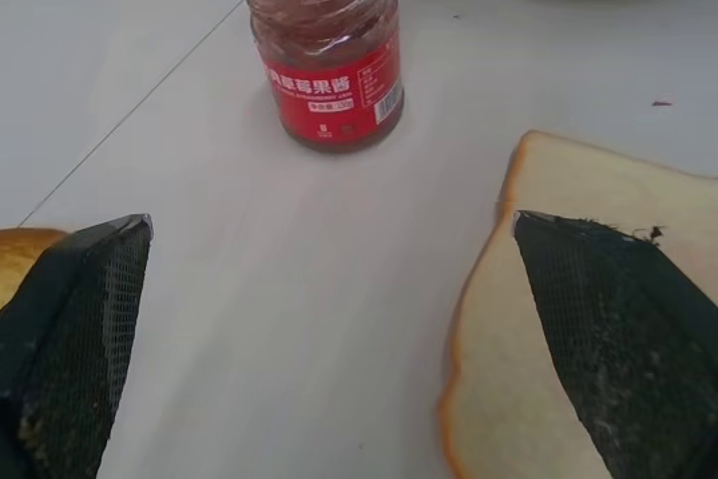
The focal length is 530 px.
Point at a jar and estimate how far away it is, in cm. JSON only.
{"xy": [326, 46], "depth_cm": 18.6}
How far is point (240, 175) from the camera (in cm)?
24.0
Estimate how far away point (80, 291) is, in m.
0.069
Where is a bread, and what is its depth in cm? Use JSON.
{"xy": [518, 442], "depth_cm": 14.4}
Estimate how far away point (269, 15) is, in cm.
18.3
